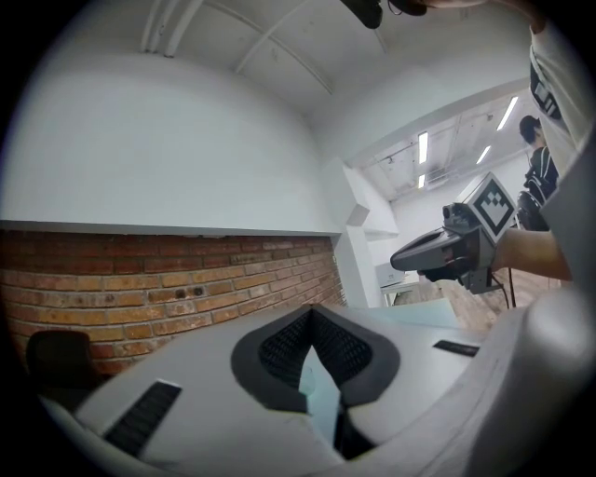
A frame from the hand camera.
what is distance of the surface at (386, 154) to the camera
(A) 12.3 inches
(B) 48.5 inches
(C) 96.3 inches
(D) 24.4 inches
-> (C)
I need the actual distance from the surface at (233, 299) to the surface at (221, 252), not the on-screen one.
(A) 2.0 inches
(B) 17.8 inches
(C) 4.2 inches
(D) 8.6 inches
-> (D)
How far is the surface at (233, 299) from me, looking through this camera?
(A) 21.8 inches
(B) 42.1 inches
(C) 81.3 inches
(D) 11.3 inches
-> (A)
